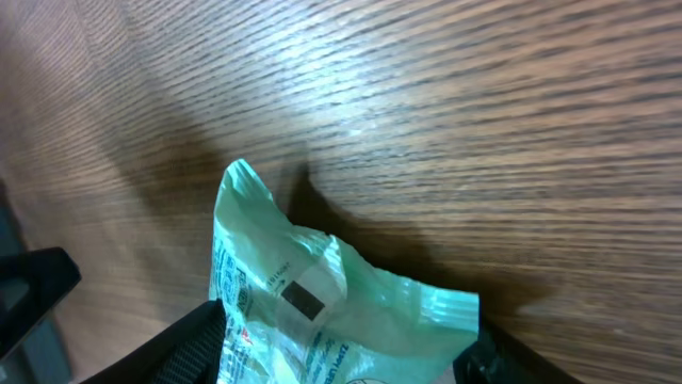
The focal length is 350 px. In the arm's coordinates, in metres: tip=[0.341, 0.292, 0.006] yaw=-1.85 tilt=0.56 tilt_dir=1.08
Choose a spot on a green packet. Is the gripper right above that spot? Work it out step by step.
Green packet: at (335, 321)
Going straight down, the gripper lands at: (336, 318)
Offset right in the picture ≈ 0.005 m
Offset up in the picture ≈ 0.005 m
Picture right, in the arm's axes = (cos(yaw), sin(yaw)) = (cos(-1.85), sin(-1.85)) = (-0.276, -0.961)
Picture up, in the arm's axes = (-sin(yaw), cos(yaw)) = (0.961, -0.276)
Move = offset right × picture right + offset up × picture up = 0.005 × (-0.276, -0.961) + 0.005 × (0.961, -0.276) = (0.003, -0.006) m
Goal = tip + move = (0.341, 0.292) + (0.003, -0.006) = (0.344, 0.286) m
Length of the move = √(0.003² + (-0.006)²) = 0.007 m
Lined up (within 0.02 m)? 0.007 < 0.02, so yes
